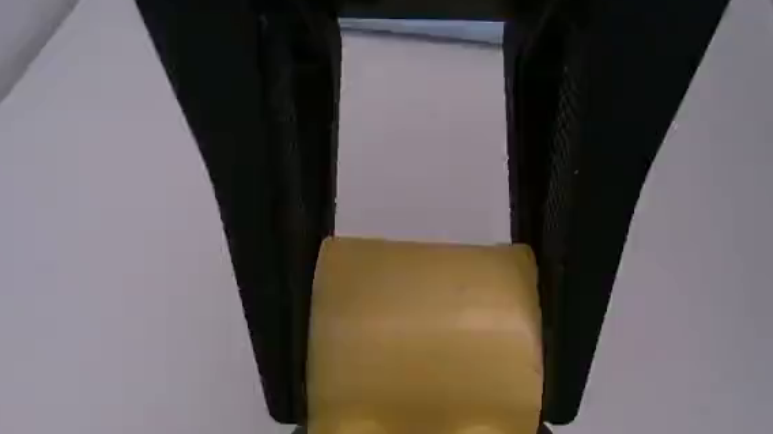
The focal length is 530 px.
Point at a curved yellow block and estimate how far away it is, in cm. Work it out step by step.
Position in the image: (426, 348)
Edge pixels: (308, 404), (539, 414)
Size in pixels = √((539 − 308)² + (414 − 404)²) = 231 px
True size ≈ 3.1 cm
Depth = focal length × true size ÷ size in pixels = 530 × 3.1 ÷ 231 = 7.1 cm
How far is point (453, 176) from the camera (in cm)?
40.5
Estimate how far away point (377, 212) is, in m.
0.39
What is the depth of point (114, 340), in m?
0.34
